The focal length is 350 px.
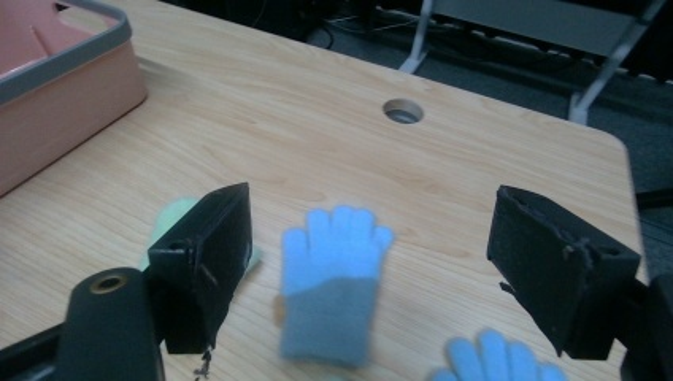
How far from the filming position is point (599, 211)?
32.3 cm

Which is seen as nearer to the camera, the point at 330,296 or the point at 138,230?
the point at 330,296

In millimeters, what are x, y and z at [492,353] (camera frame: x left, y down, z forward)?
(-105, 108, 227)

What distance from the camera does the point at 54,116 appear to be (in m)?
0.304

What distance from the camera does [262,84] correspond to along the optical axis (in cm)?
42.6

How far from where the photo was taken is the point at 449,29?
183.9 cm

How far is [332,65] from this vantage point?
46.4 cm

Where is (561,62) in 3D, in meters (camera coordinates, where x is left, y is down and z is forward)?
(-1.115, -0.635, 1.686)

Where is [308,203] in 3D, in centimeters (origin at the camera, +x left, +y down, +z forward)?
(2.3, 1.1, 30.8)

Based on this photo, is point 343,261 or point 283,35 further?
point 283,35

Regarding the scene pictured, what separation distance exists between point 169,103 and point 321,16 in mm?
1585

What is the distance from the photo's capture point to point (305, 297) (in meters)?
0.240

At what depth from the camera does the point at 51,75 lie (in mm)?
286

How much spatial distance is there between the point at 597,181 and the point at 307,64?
365mm

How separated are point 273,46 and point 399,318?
0.405 meters

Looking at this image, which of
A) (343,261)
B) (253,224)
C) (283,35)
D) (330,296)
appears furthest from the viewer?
(283,35)

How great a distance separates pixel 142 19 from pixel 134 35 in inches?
1.99

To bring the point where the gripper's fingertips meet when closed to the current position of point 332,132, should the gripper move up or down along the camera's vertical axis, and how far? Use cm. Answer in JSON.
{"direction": "up", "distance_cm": 7.2}

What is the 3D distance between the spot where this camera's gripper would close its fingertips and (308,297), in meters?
0.146

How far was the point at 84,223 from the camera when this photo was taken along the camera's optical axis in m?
0.282

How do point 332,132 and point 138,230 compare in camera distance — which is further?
point 332,132

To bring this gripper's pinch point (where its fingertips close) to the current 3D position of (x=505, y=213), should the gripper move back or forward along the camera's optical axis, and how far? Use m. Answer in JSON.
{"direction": "back", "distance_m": 0.023}

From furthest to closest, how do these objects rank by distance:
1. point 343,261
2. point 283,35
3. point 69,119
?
point 283,35
point 69,119
point 343,261

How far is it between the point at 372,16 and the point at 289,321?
177.2 centimetres

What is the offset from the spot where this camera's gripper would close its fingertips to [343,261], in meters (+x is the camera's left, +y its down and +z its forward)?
(0.003, 0.045, 0.149)

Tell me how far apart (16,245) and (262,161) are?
0.204 m

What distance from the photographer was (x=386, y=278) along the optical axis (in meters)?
0.265
